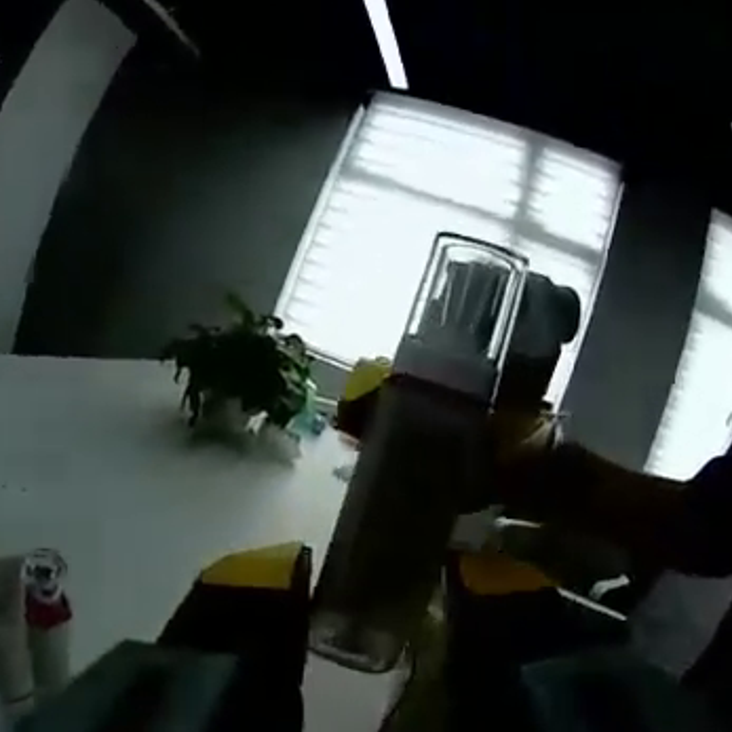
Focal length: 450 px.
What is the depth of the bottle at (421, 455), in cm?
11.0
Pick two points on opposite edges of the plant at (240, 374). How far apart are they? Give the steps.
Actual span ≈ 32.9 cm
Edges: (202, 325), (280, 425)
Span in pixels = sqrt((280 - 202)^2 + (425 - 325)^2) = 127 px
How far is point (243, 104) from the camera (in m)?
2.715
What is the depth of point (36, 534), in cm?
42.0
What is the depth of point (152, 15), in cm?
209.9
